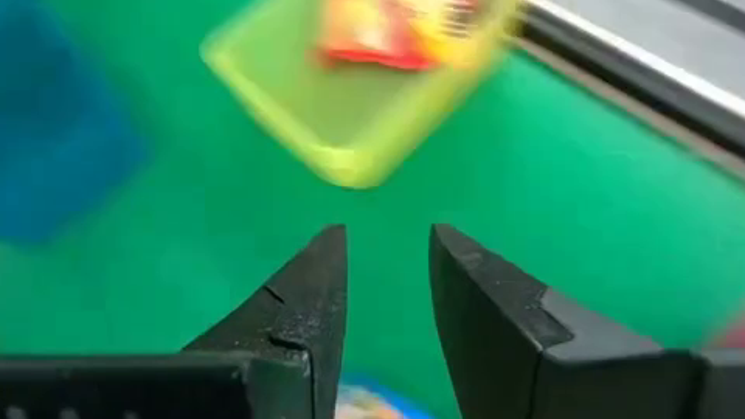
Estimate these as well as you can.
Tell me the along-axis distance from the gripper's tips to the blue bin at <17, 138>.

~27.7 centimetres.

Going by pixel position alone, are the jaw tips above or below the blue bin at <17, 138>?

Below.

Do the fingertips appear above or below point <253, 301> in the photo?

Above.

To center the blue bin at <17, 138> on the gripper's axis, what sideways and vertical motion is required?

26.9 centimetres to the left and 6.2 centimetres down.

